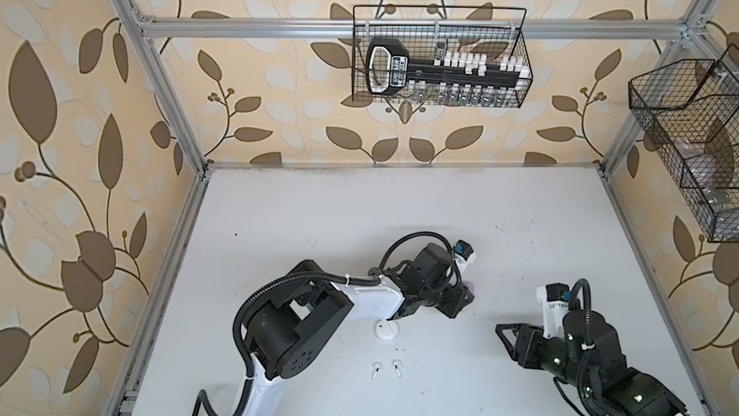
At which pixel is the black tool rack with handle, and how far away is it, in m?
(390, 68), 0.847 m
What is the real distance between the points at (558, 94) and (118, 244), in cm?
109.0
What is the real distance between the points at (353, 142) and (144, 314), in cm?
67.5
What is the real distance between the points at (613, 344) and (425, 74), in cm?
57.5
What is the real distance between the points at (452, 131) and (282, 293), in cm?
77.0
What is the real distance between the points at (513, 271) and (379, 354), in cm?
37.5
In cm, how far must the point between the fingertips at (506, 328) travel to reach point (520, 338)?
8.7
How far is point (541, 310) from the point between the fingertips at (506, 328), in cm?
10.3
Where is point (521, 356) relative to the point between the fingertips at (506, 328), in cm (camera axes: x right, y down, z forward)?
-0.7, 1.6, -10.6
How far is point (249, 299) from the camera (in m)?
0.49
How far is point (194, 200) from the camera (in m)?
1.21
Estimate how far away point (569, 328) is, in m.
0.61
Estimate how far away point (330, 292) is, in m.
0.57
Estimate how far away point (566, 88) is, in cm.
106.8
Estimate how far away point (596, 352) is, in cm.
58.5
